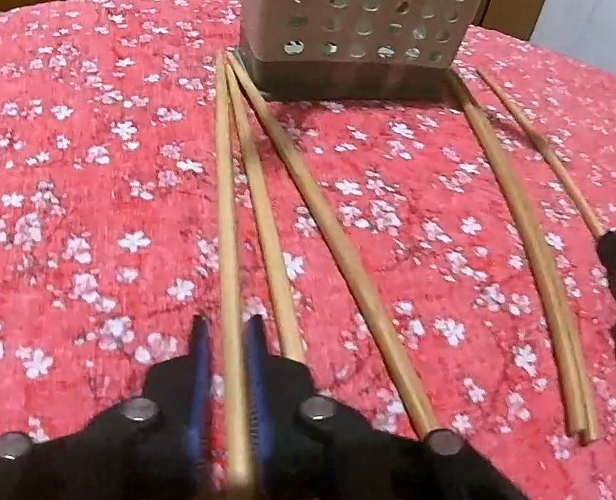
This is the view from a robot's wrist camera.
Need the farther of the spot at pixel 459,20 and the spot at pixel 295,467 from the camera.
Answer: the spot at pixel 459,20
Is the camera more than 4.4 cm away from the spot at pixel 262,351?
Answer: yes
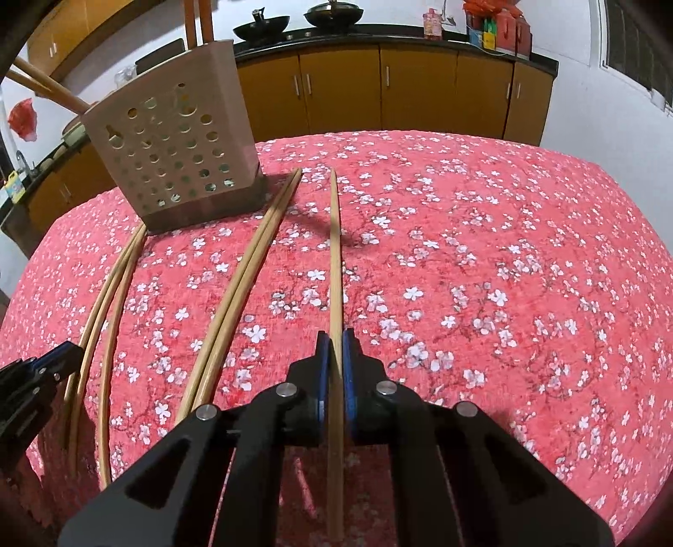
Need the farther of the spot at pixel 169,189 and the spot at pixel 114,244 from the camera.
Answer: the spot at pixel 114,244
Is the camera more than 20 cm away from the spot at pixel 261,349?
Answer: no
